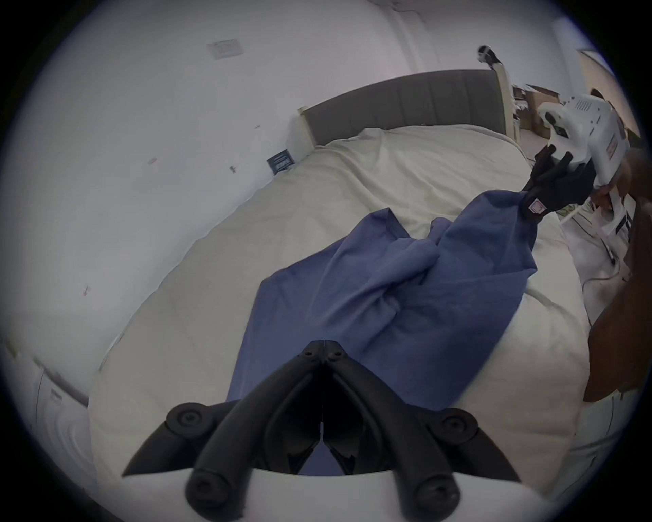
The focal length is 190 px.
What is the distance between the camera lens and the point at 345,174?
542 millimetres

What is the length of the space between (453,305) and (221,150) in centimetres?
112.1

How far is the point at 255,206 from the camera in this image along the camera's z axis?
69.8 cm

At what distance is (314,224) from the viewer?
1.280 feet

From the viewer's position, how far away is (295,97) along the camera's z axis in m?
1.023

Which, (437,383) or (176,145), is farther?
(176,145)

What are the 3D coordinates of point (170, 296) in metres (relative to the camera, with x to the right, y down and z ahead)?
(-0.468, 0.105, 0.448)

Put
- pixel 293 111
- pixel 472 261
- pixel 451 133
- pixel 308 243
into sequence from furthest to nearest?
pixel 293 111 → pixel 451 133 → pixel 308 243 → pixel 472 261

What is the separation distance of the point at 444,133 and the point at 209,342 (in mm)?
951

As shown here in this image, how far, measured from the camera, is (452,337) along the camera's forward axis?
5.32 inches

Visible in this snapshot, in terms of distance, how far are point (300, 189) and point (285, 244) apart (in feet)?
1.010

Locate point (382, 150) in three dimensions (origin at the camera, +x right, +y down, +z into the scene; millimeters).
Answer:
(203, -404, 605)

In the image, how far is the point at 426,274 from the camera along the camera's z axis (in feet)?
0.606

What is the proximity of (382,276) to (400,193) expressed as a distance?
0.864ft

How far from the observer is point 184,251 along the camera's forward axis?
2.536ft

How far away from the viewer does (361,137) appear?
2.813 feet

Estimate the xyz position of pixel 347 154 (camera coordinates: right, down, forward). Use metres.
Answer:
(0.088, -0.441, 0.709)

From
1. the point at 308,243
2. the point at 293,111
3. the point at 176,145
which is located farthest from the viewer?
the point at 293,111

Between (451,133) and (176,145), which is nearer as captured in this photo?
(451,133)

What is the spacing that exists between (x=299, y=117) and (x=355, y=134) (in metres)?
0.466

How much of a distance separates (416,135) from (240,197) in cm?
91.0

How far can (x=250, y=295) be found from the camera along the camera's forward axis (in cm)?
30.3

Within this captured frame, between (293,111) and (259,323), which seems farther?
(293,111)
